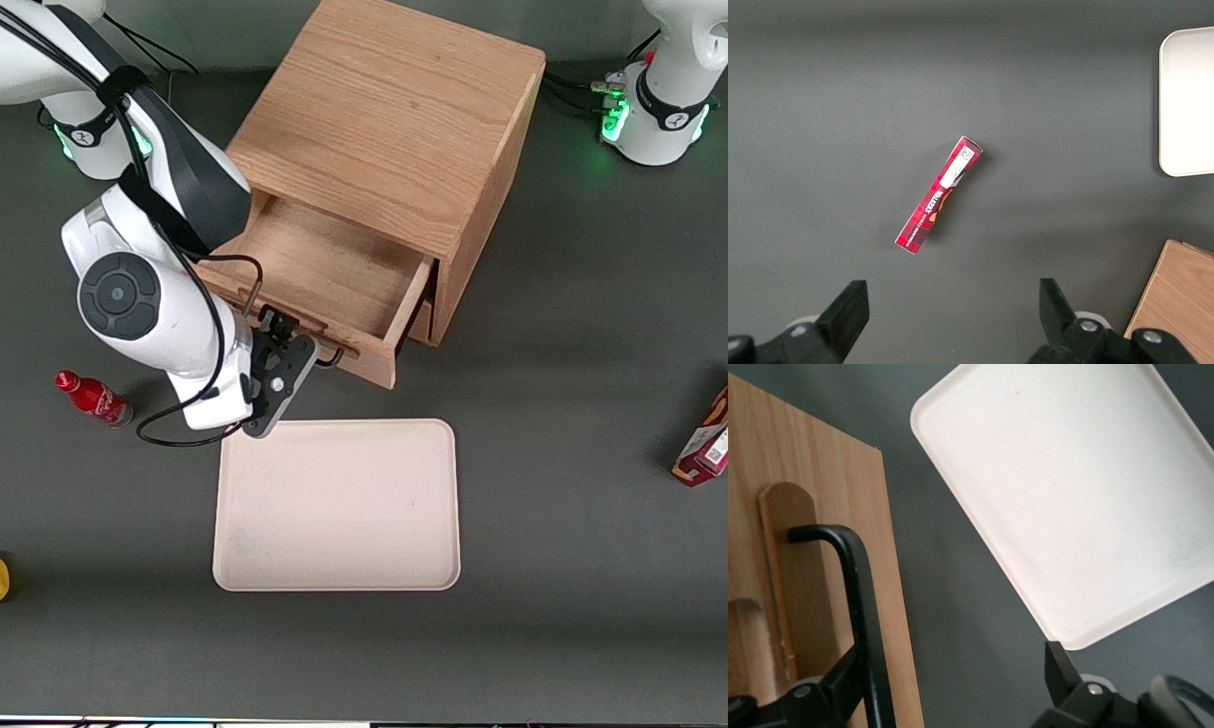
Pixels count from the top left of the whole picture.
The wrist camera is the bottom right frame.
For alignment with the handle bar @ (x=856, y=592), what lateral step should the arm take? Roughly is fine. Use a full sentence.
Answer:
The sideways correction needed to align the end effector with the handle bar @ (x=856, y=592) is 4 centimetres left.
